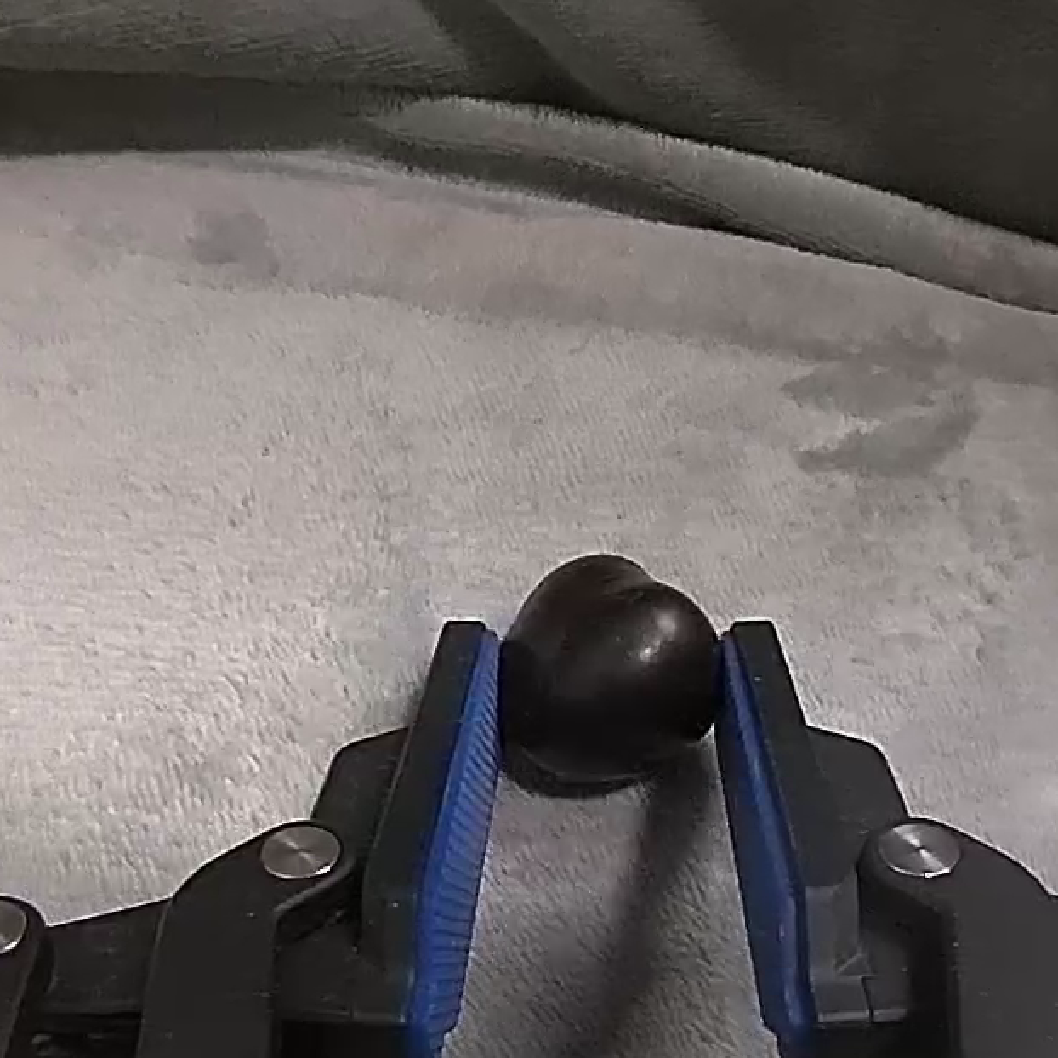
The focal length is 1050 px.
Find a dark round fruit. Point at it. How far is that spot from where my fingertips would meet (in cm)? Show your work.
Where the fingertips would meet: pixel (608, 657), depth ≈ 13.1 cm
Dark round fruit: pixel (606, 669), depth ≈ 11.3 cm
Ahead = object depth - fingertip depth = 11.3 - 13.1 = -1.8 cm
Right of the fingertips ≈ 0.0 cm
Down from the fingertips ≈ -0.3 cm
Straight-line distance = √(ahead² + right² + down²) = √((-1.8)² + 0.0² + (-0.3)²) = 1.8 cm
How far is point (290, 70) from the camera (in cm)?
17.4
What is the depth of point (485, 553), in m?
0.141
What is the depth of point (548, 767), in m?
0.120
